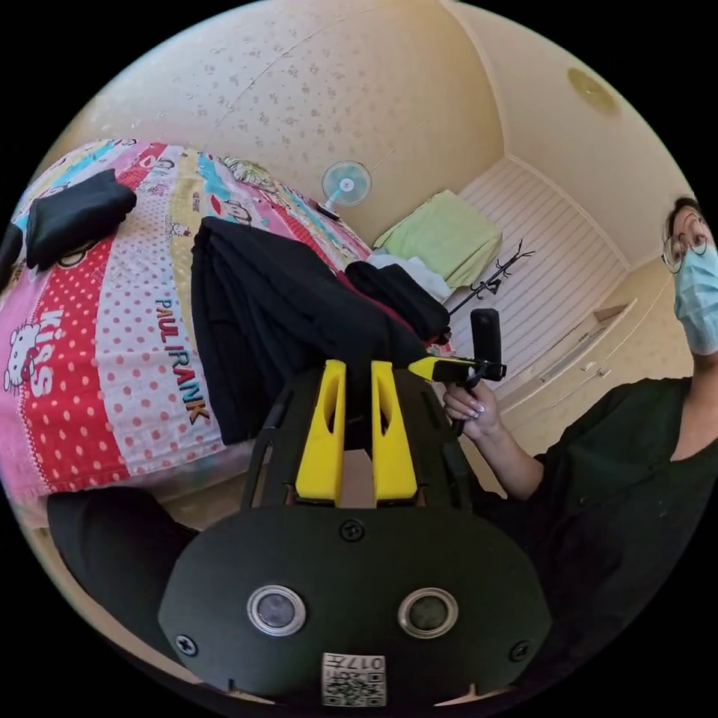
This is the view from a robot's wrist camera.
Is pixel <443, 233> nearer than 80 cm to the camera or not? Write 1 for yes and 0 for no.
0
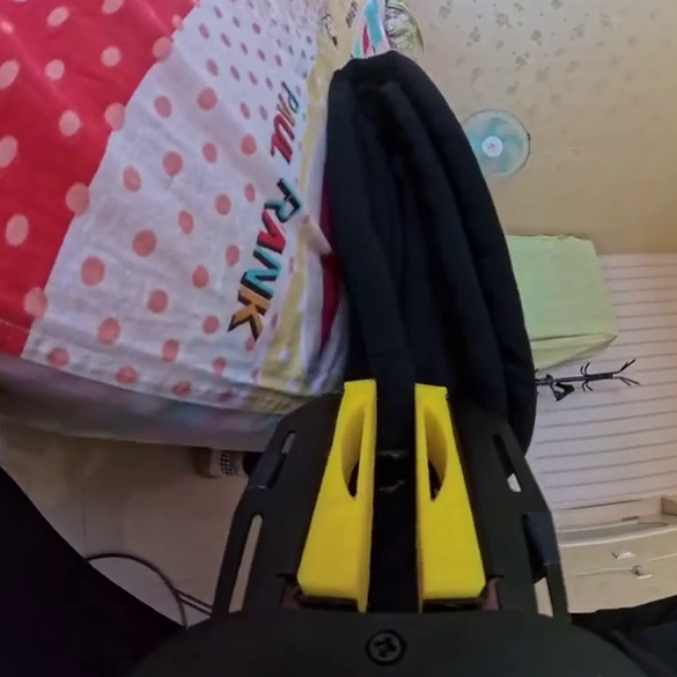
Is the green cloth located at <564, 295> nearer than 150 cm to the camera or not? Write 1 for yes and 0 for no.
0
